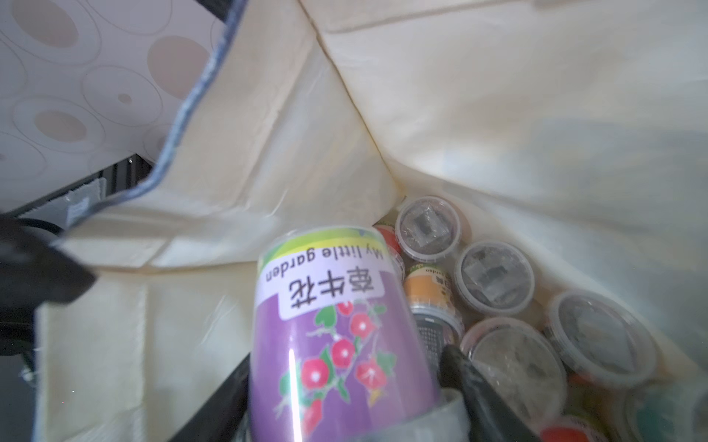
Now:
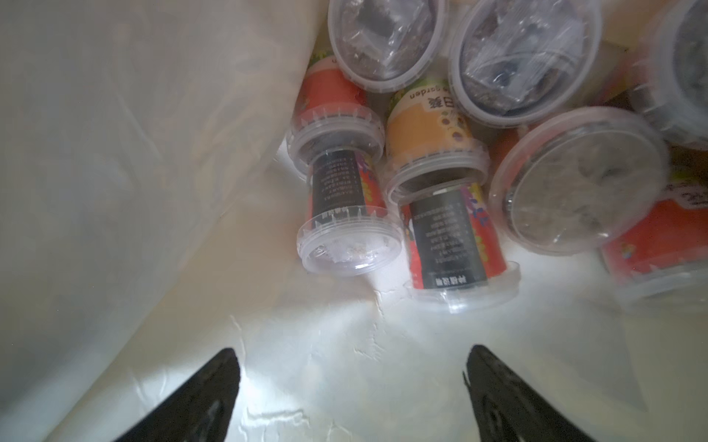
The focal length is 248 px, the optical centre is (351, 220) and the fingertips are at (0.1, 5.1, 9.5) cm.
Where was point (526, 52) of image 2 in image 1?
[497, 277]
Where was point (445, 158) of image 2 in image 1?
[439, 311]
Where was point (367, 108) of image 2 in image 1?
[401, 259]
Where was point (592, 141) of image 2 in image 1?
[522, 338]
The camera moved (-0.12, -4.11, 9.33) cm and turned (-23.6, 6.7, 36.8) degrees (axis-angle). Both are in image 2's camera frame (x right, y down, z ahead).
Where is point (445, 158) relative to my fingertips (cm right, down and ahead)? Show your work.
Same point in image 1: (439, 311)
Lens distortion: small, but non-square pixels can throw off triangulation
Depth ≈ 14.0 cm
Right of the camera ≈ 5.3 cm
Down from the camera ≈ -3.2 cm
From the fingertips = (right, down, depth) - fingertips = (5.3, -3.2, 14.0) - (0.1, 5.1, 9.5) = (5.2, -8.3, 4.5) cm
Between the fingers? no
